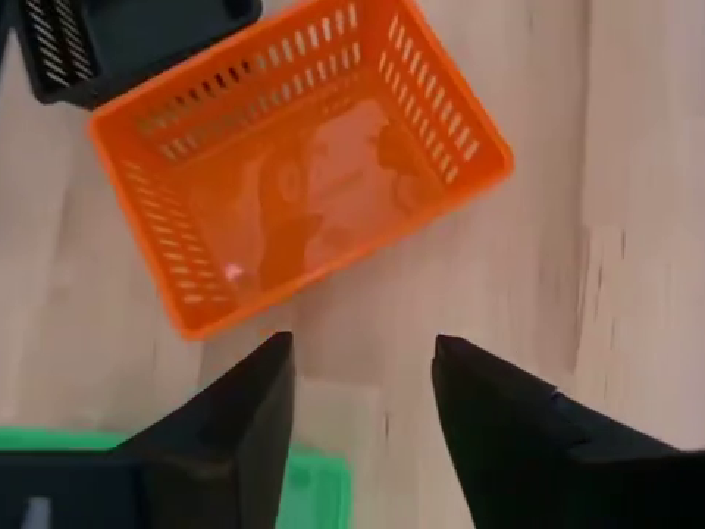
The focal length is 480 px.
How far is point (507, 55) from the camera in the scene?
0.868ft

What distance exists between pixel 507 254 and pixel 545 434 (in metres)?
0.191

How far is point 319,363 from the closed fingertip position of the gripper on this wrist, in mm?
137

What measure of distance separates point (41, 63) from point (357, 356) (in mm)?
204

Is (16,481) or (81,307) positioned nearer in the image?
(16,481)

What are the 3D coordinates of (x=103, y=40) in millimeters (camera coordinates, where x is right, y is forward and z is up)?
(-145, 270, 130)

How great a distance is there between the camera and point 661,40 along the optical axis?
0.262m

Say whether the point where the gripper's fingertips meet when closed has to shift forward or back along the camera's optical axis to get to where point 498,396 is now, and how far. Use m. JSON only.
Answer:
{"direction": "back", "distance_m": 0.033}

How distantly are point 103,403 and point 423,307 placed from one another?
17.3 cm

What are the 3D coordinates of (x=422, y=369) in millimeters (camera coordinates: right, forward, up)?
(34, 239, -52)

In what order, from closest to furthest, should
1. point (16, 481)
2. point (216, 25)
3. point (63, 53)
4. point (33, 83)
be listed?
point (16, 481)
point (33, 83)
point (63, 53)
point (216, 25)

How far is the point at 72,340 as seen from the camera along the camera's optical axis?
0.809 ft

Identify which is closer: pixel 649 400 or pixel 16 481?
pixel 16 481

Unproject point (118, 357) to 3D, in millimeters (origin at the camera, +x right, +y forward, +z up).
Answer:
(-124, 245, -49)

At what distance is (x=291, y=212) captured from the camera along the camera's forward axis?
0.830 feet

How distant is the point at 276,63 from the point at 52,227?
6.06 inches

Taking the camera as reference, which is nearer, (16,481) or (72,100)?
(16,481)

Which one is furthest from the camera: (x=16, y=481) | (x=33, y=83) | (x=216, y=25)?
(x=216, y=25)

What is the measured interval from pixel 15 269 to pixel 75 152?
0.074 meters

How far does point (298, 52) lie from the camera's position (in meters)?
0.227

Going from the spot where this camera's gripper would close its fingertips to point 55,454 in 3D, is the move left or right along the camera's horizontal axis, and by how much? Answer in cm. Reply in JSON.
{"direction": "left", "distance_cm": 2.6}

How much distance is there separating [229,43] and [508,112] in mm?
148

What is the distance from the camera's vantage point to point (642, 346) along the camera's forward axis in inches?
9.38

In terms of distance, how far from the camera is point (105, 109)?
0.198 meters

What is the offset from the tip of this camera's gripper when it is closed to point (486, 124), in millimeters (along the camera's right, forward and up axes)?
(50, 89, 77)

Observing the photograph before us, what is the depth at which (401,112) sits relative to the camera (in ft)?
0.841

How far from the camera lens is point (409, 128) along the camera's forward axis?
0.256 meters
